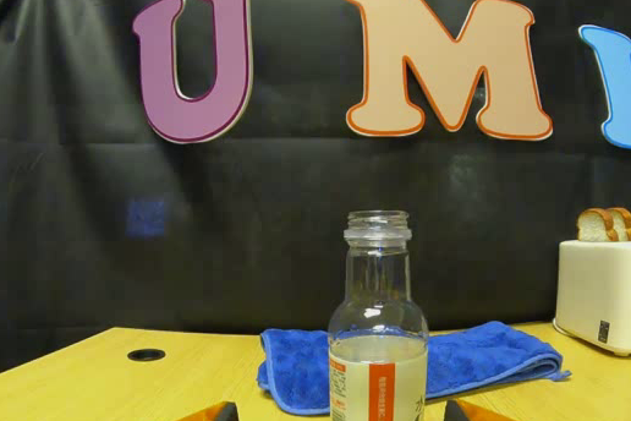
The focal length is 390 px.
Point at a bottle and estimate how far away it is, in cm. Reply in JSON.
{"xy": [380, 321], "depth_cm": 19.8}
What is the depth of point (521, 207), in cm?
54.3
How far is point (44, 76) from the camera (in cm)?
50.4
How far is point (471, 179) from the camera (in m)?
0.540
